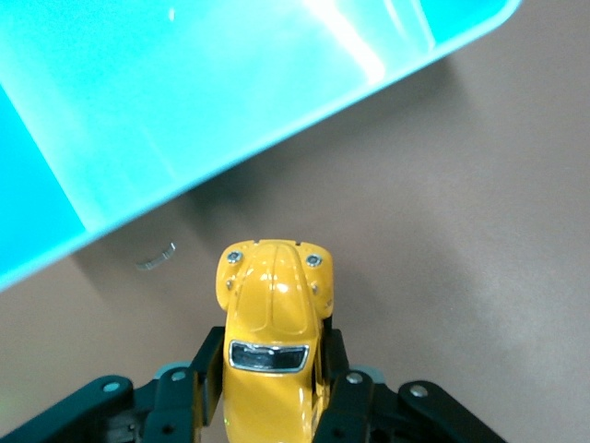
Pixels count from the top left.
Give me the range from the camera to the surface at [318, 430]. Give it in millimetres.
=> 85 mm
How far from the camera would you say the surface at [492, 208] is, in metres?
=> 0.248 m
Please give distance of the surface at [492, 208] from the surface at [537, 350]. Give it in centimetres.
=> 11.7 cm
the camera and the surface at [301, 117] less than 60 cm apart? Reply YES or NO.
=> YES
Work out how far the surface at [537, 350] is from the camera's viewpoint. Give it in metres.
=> 0.267 m
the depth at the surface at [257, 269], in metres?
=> 0.141 m
